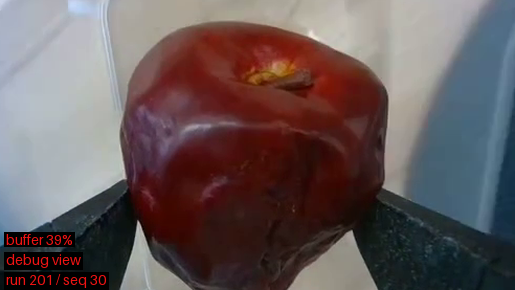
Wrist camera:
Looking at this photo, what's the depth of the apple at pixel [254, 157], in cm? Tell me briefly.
Approximately 7.4 centimetres.
